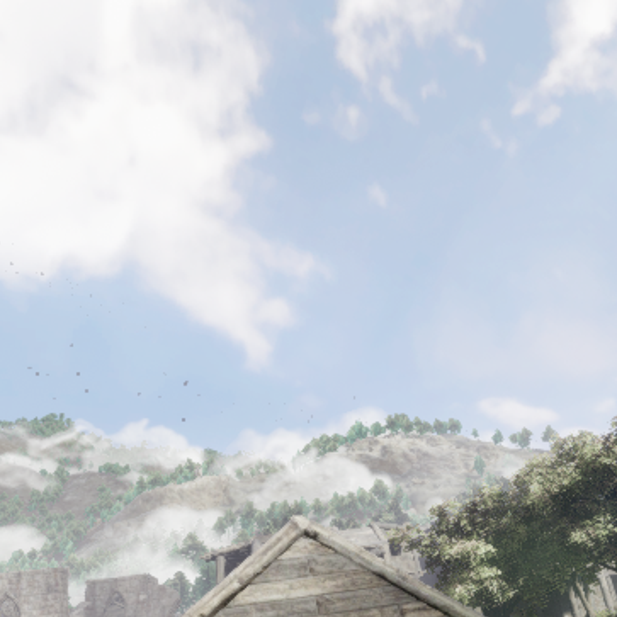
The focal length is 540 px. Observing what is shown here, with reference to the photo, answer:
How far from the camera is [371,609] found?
9359 mm

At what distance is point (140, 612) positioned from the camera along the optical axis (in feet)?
177

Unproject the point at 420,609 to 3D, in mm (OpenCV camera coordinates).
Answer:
(2142, 5801, 9342)

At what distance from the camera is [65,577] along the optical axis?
3554 cm

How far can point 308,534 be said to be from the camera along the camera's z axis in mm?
10026

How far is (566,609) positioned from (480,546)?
18633 millimetres

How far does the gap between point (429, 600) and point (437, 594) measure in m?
0.23

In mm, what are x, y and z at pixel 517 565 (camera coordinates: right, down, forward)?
(8392, 10395, 19497)

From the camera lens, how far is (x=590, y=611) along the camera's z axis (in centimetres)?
2537

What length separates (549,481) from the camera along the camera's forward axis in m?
20.1

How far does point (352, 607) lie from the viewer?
938 cm

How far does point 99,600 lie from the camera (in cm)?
5458

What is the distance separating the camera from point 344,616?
931 cm

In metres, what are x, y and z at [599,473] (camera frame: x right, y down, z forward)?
(10.84, 6.24, 18.35)
